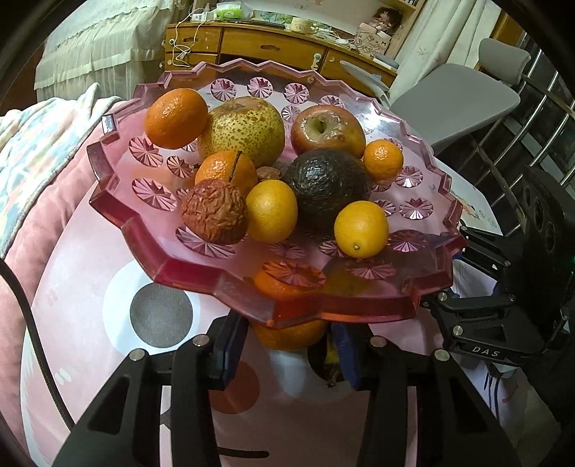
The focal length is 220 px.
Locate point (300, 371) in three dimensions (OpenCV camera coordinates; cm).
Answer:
(0.8, 7.6, 11.6)

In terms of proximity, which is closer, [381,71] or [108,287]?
[108,287]

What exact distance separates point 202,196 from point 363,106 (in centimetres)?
22.2

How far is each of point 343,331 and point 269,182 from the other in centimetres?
8.6

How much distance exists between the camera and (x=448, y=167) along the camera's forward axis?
0.36 metres

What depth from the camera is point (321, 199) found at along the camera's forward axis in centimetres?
12.8

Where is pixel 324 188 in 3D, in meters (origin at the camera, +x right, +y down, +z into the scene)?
(0.022, -0.033, 0.126)

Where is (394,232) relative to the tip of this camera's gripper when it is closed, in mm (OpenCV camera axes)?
(77, -43, 13)

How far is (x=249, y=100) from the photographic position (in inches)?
5.51

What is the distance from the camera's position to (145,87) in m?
0.12

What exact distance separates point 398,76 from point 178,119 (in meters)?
0.98

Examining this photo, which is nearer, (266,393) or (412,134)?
(266,393)

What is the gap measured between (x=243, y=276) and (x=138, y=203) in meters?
0.06

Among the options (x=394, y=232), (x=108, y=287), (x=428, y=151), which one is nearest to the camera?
(x=108, y=287)

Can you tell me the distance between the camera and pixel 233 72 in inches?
7.11

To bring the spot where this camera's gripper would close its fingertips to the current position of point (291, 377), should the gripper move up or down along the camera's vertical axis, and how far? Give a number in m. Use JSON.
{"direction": "down", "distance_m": 0.044}

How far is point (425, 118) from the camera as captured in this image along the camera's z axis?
494 millimetres

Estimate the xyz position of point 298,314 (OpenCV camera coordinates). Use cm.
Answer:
(0.4, 2.1, 6.4)

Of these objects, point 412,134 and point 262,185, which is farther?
point 412,134

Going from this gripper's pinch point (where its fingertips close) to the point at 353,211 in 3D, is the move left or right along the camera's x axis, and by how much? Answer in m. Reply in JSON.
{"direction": "right", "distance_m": 0.036}

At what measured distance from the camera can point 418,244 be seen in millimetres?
123

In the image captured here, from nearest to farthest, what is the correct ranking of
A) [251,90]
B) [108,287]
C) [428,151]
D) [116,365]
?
[116,365], [108,287], [428,151], [251,90]

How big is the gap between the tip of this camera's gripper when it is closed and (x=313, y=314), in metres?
0.07

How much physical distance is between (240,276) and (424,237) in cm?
12.1

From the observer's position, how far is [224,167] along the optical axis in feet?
0.36

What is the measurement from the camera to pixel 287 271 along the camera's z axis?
0.323 ft

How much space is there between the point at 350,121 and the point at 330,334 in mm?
165
